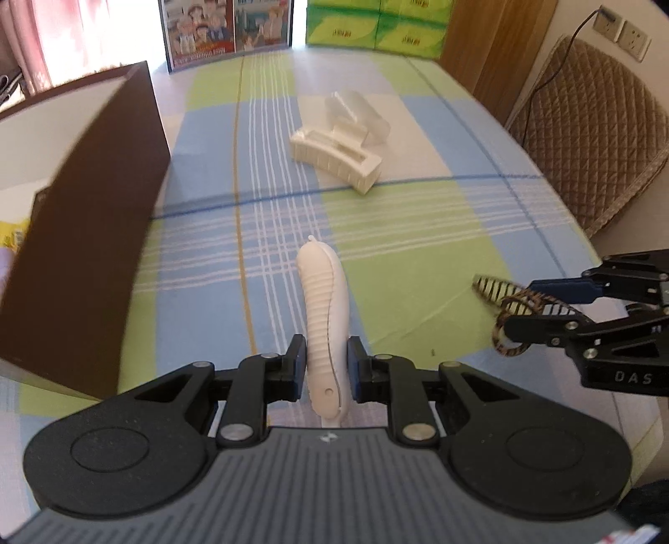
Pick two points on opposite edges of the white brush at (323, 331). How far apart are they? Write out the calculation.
True span ≈ 2.0 cm
Endpoints: (306, 333), (349, 329)
Span in pixels = √((349 - 306)² + (333 - 329)²) = 43 px
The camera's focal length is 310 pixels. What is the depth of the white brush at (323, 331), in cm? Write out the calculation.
Distance from the camera = focal length · true span / span in pixels = 310 · 2.0 / 43 = 14.4 cm
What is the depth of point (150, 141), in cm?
22.5
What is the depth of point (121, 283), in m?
0.189
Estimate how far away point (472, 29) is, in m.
0.539
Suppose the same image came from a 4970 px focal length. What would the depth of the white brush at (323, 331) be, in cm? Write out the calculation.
Distance from the camera = focal length · true span / span in pixels = 4970 · 2.0 / 43 = 231.2 cm
